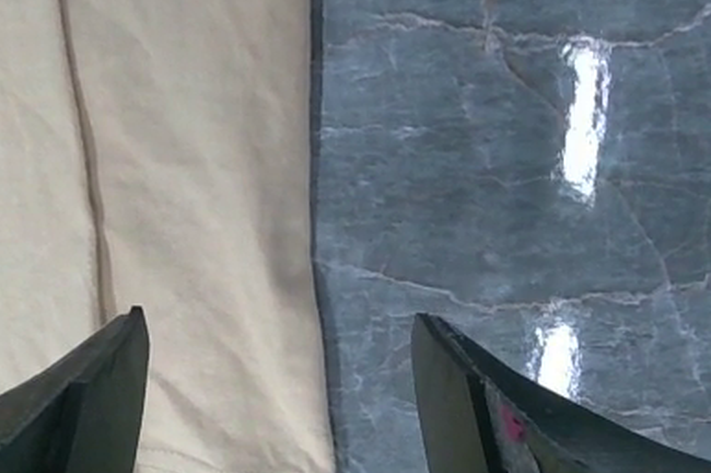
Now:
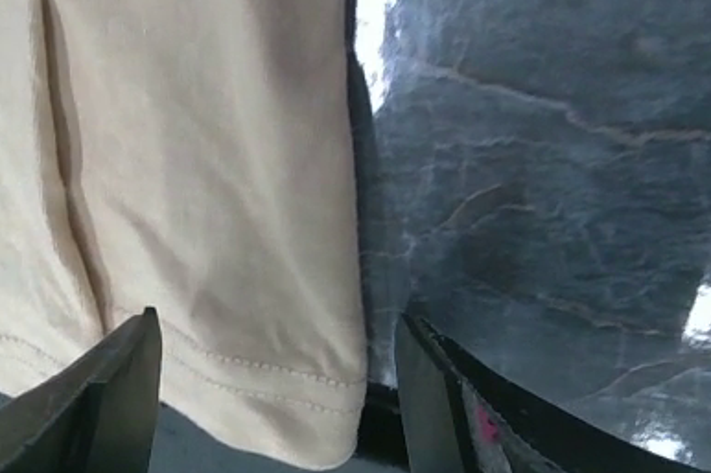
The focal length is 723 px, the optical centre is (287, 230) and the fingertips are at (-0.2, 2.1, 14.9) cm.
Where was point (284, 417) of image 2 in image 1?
out of view
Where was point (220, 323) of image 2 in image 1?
[229, 449]
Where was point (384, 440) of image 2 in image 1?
out of view
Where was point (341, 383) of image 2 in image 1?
out of view
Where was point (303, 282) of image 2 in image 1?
[288, 413]
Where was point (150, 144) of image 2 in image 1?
[175, 328]
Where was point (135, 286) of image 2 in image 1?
[159, 429]
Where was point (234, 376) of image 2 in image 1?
out of view
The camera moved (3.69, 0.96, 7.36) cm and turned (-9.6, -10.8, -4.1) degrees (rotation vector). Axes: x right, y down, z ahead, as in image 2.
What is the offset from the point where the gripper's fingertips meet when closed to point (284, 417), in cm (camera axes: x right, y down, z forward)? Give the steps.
Match in image 1: out of view, so can't triangulate
Estimated depth ≈ 15.9 cm
Right of the camera = (x - centre x) · depth / focal length = (284 - 287) · 15.9 / 723 = -0.1 cm
Down from the camera = (y - centre y) · depth / focal length = (417 - 230) · 15.9 / 723 = 4.1 cm
Offset = (right, down, depth) - fingertips = (-0.1, 4.1, 15.9) - (-0.2, 2.1, 14.9) = (0.1, 2.0, 1.0) cm
Between the fingers? no
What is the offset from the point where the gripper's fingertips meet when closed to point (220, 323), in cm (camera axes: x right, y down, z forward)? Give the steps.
Match in image 1: (229, 449)
Lens distortion: small
With the camera's turn undone = (229, 449) rotated by (9.6, 10.8, 4.1) degrees = (355, 322)
Shift in x = 355 - 220 = 135 px
Pixels from centre = 355 - 287 = 68 px
Depth = (focal length · move right - pixels from centre · move ahead) / shift = (723 · 3.69 - 68 · 7.36) / 135 = (2667.87 - 500.48) / 135 = 2167.39 / 135 = 16.1 cm
Right of the camera = (x - centre x) · depth / focal length = (220 - 287) · 16.1 / 723 = -1.5 cm
Down from the camera = (y - centre y) · depth / focal length = (323 - 230) · 16.1 / 723 = 2.1 cm
Offset = (right, down, depth) - fingertips = (-1.5, 2.1, 16.1) - (-0.2, 2.1, 14.9) = (-1.3, 0.0, 1.2) cm
Between the fingers? maybe
